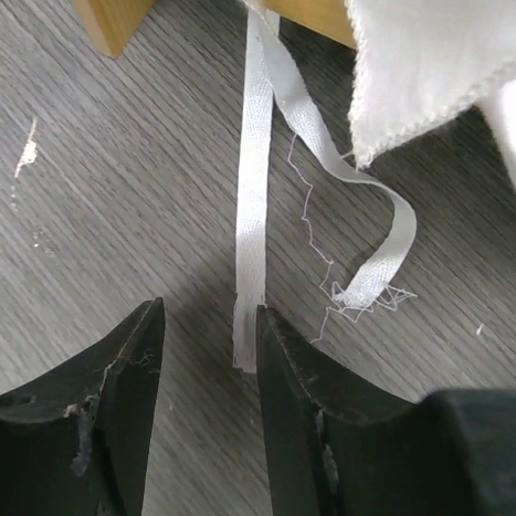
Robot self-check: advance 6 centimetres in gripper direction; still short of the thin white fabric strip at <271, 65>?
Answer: yes
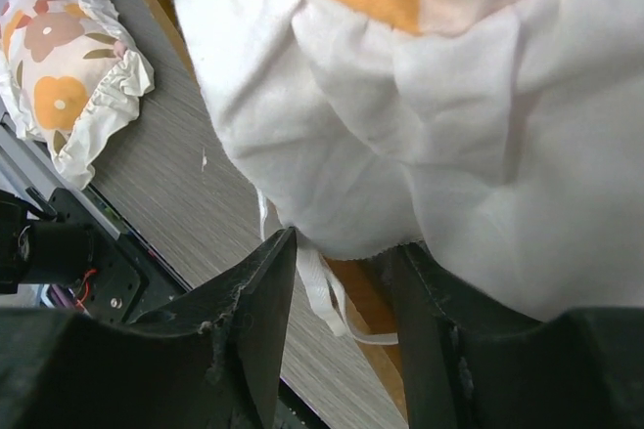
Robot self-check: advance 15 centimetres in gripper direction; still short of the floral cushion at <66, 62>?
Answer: yes
